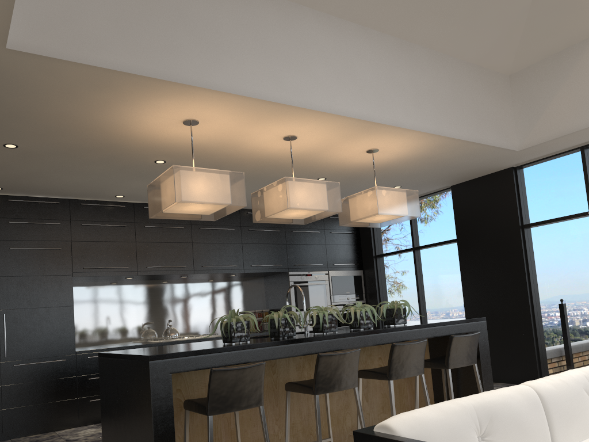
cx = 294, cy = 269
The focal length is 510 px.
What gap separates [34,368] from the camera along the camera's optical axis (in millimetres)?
5288

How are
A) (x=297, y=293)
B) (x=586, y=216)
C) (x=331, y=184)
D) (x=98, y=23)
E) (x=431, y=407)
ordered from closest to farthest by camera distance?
(x=431, y=407) → (x=98, y=23) → (x=331, y=184) → (x=586, y=216) → (x=297, y=293)

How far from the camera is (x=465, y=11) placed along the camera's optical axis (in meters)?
4.33

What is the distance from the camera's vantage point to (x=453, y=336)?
4176mm

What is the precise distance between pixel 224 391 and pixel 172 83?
76.0 inches

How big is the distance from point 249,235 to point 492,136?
331 centimetres

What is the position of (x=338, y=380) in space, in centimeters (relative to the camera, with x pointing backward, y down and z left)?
(-351, 77, -30)

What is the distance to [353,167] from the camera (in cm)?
541

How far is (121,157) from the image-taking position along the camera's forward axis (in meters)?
4.48

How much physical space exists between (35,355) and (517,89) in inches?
226

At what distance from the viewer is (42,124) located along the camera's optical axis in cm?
365

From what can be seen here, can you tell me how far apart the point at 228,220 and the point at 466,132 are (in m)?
3.25

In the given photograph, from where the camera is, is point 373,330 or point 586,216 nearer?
point 373,330

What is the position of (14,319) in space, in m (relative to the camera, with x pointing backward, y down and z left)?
(-5.24, 0.52, 2.89)

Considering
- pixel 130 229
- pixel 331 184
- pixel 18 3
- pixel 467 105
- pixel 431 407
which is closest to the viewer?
pixel 431 407

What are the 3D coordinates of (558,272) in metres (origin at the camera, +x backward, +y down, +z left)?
(-5.58, 0.03, -2.90)

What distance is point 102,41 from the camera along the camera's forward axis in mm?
2947

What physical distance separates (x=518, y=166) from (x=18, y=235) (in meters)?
5.60

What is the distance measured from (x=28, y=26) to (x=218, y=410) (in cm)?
238

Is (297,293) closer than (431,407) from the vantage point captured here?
No

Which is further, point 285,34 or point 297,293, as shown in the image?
point 297,293

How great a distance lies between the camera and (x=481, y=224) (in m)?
6.26

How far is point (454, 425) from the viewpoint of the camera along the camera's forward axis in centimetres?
206
